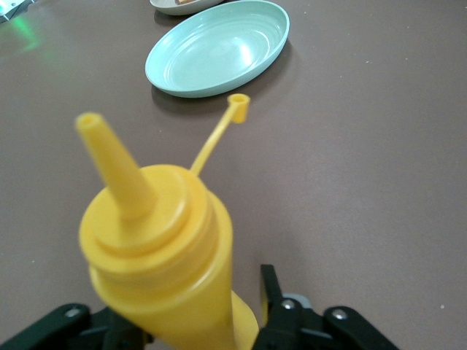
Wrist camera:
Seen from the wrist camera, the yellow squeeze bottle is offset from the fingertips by 1.0 centimetres left.
